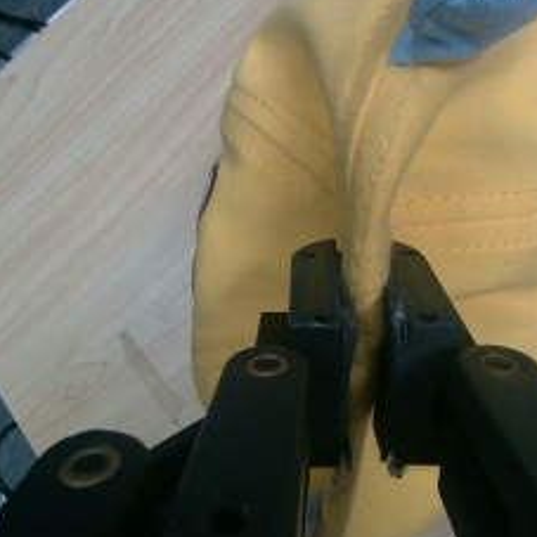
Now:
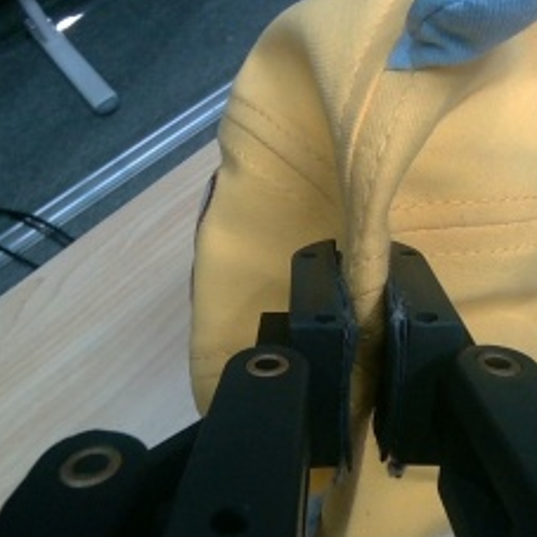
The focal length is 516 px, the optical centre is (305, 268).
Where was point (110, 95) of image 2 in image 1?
out of view
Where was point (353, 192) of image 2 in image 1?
moved
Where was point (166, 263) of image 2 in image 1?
[164, 49]
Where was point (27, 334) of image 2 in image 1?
[4, 147]
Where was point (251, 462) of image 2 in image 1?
on the gripper
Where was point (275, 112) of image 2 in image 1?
moved
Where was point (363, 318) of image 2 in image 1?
moved
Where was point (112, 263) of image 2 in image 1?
[96, 52]
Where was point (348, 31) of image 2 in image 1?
moved
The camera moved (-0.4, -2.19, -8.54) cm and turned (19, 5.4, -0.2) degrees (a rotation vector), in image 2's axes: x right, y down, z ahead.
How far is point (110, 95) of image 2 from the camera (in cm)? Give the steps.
In image 1: out of view, so can't triangulate
Estimated depth ≈ 132.1 cm
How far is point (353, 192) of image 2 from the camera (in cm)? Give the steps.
In image 1: it moved, so can't triangulate
Estimated depth ≈ 9.4 cm
